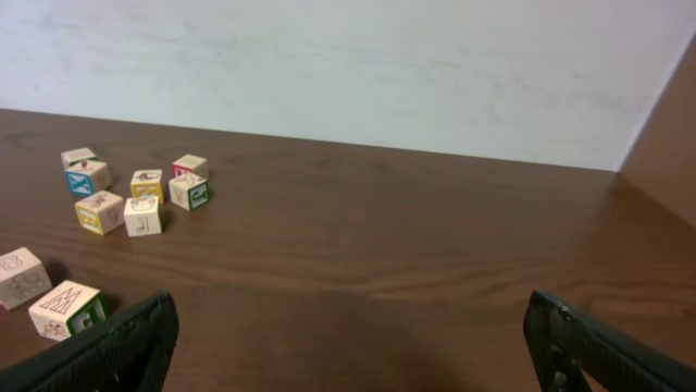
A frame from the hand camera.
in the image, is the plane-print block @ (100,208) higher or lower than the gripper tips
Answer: higher
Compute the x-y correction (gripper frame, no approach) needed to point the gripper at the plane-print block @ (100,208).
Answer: 23.8 cm to the left / 8.2 cm down
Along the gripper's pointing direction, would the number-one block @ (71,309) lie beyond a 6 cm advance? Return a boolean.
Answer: true
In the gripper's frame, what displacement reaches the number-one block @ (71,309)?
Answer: 19.0 cm to the left / 10.1 cm down / 11.3 cm forward
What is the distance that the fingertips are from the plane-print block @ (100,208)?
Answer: 34.1 cm
